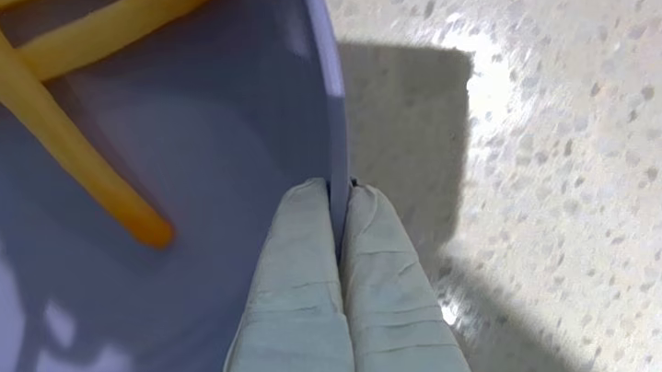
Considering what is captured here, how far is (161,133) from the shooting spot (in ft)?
0.541

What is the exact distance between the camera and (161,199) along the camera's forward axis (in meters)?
0.168

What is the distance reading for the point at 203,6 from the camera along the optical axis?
0.153 metres

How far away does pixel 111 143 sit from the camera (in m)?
0.165

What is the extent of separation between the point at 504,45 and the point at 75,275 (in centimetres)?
14.1

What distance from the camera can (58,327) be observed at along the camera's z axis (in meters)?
0.179

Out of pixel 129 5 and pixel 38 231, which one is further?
pixel 38 231

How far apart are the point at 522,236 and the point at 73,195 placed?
13.4cm

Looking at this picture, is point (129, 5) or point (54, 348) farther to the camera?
point (54, 348)

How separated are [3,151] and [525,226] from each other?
0.515ft

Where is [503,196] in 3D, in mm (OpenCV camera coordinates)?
(47, 3, 171)

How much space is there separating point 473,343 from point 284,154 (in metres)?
0.086

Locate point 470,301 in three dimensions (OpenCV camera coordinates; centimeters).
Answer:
(4.2, 3.5, 18.2)

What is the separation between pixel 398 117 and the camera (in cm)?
16.4

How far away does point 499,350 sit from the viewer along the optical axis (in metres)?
0.188

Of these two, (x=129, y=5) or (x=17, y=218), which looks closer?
(x=129, y=5)

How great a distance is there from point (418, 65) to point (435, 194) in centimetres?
3.6

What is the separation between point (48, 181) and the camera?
17.6cm

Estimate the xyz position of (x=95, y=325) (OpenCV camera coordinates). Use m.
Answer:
(-0.075, 0.044, 0.178)

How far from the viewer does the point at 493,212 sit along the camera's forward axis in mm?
172

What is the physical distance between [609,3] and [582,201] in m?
0.051
